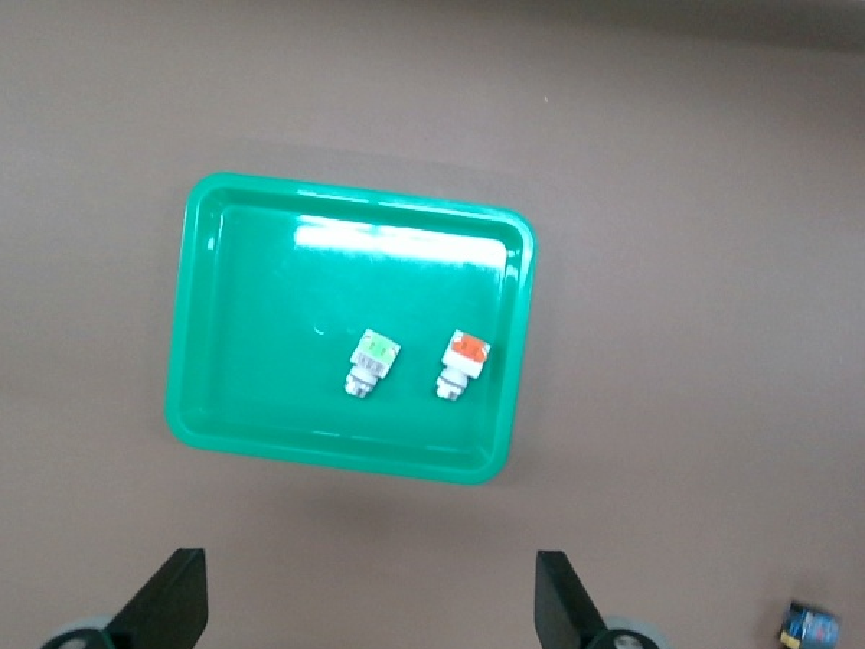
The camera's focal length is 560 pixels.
How far off is the silvery orange-faced button at (x=462, y=361) from the hand's fingertips?
1) 0.560 m 2) 0.371 m
=> 2
If the end effector wanted to touch the green-faced button at (x=371, y=361), how should it shift along each of its own axes?
1) left: 0.025 m; down: 0.022 m; forward: 0.367 m 2) right: 0.025 m; down: 0.022 m; forward: 0.367 m 3) left: 0.025 m; up: 0.022 m; forward: 0.367 m 4) right: 0.025 m; up: 0.022 m; forward: 0.367 m
=> 3
sideways and vertical correction to aim the gripper at the green tray at (x=260, y=319)?
1) left: 0.138 m; up: 0.060 m 2) right: 0.138 m; down: 0.060 m 3) left: 0.138 m; down: 0.060 m 4) right: 0.138 m; up: 0.060 m
=> 1
From this vantage point, how far off is the green tray at (x=260, y=319)?
1) 0.783 m 2) 0.395 m 3) 0.280 m 4) 0.556 m
=> 4
